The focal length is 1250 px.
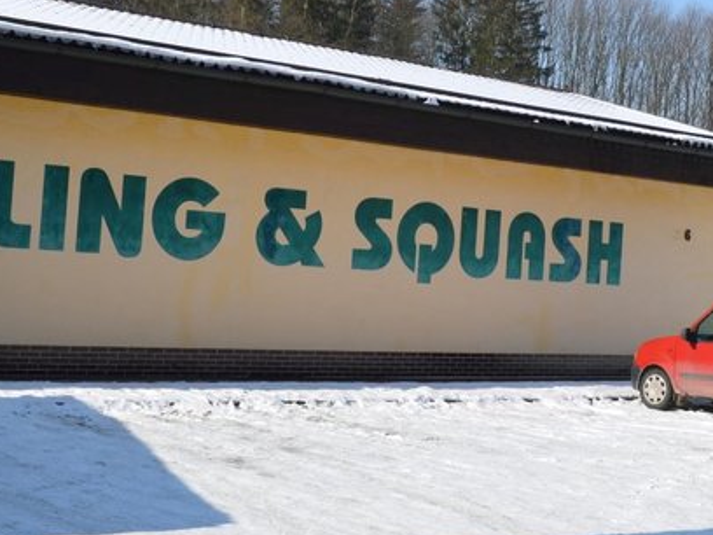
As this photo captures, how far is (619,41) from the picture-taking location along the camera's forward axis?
242 ft

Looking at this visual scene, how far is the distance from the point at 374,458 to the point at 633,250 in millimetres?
10414

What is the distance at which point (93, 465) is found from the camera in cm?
1085

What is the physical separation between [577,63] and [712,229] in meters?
52.9

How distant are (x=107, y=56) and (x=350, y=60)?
8174 mm

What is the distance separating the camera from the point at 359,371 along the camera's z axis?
717 inches

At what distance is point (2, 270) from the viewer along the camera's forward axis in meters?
15.5

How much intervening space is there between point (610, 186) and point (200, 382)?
8.11 metres

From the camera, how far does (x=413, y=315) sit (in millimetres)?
18822

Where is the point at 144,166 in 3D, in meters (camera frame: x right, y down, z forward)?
(-2.74, -1.31, 16.47)

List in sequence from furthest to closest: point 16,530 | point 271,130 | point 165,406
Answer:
point 271,130 > point 165,406 > point 16,530

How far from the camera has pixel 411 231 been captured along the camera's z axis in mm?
18698

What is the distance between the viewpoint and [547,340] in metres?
20.4

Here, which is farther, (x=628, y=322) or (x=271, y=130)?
(x=628, y=322)

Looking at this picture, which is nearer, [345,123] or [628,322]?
[345,123]

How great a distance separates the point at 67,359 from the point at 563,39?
61210 millimetres

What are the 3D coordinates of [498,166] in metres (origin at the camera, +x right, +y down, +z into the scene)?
(2.24, -1.58, 19.51)

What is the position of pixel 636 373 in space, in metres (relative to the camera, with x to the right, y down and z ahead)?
(4.07, 1.53, 18.03)

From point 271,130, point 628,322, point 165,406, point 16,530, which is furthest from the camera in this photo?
point 628,322

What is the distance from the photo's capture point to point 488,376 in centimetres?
1955

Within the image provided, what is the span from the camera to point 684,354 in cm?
1728

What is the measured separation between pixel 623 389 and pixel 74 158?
9.21 metres
